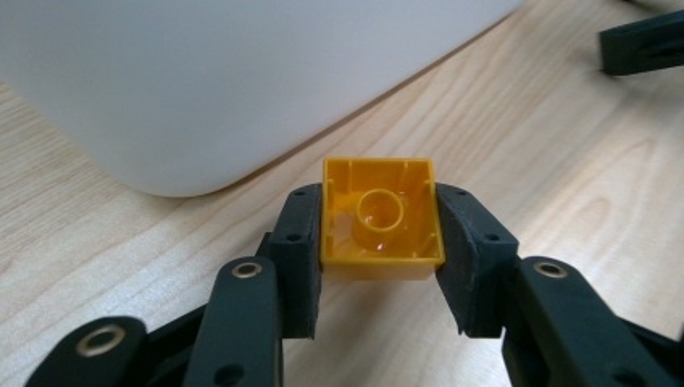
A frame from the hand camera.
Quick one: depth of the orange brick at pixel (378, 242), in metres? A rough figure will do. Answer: 0.10m
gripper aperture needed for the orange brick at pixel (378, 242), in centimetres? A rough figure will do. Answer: 3cm
